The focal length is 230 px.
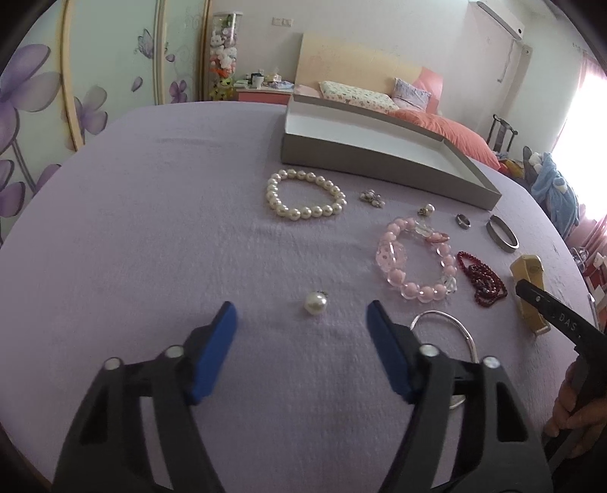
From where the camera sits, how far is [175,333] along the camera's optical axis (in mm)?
108

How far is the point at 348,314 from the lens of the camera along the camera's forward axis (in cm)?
13.4

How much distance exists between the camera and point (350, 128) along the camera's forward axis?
0.345 metres

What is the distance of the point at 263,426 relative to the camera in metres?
0.086

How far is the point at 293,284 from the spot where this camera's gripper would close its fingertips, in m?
0.018

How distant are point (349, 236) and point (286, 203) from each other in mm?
58

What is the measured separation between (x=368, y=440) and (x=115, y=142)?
431mm

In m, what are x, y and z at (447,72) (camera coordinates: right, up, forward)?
(1.533, 1.852, 1.561)

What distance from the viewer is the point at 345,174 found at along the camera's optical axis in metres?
0.238

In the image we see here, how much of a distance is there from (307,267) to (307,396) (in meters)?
0.080

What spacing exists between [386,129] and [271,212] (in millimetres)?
330

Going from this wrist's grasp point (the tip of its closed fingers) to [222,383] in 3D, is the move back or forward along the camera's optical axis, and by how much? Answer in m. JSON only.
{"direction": "back", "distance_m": 0.033}

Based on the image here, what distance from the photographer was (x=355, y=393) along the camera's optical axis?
103 millimetres

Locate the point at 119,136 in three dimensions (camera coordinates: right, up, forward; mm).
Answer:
(-289, 175, 250)

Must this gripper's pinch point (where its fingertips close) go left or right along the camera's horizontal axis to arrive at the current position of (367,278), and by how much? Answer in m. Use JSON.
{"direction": "right", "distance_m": 0.045}

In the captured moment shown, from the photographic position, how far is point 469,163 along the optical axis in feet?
1.042

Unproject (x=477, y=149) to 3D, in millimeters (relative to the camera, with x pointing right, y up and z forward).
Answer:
(1042, 582, 1008)

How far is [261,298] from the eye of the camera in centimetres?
13.2

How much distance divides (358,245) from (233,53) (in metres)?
2.106

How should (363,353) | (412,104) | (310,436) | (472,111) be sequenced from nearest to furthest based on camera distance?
(310,436) < (363,353) < (412,104) < (472,111)

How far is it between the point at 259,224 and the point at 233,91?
1.979m

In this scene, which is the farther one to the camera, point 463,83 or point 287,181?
point 463,83

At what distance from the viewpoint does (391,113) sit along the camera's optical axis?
1301mm

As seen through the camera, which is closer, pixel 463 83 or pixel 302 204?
pixel 302 204

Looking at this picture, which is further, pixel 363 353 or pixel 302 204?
pixel 302 204

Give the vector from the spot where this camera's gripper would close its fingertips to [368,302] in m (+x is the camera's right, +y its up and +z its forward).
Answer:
(0.042, 0.000, 0.011)

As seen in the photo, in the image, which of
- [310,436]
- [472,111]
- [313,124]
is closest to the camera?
[310,436]
